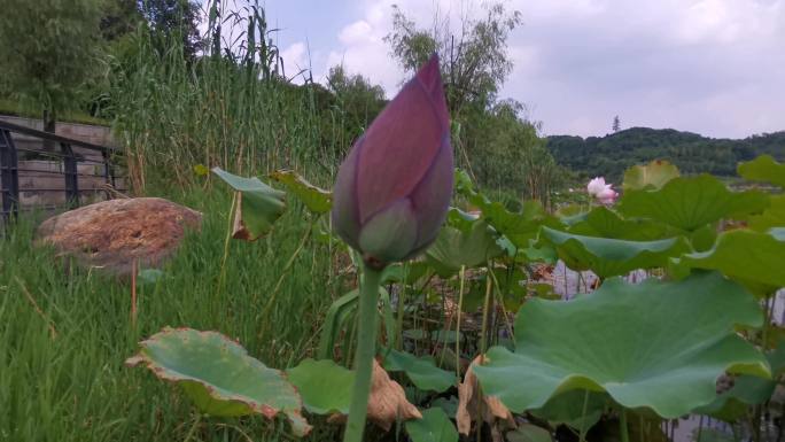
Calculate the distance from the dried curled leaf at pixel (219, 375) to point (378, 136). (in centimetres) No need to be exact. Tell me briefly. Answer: Roughly 55 centimetres in a straight line.
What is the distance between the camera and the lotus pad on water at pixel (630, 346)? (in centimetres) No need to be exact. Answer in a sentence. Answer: It's about 123 centimetres away.
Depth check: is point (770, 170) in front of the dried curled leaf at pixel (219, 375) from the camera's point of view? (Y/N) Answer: N.
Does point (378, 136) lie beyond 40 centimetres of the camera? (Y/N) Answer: Y.
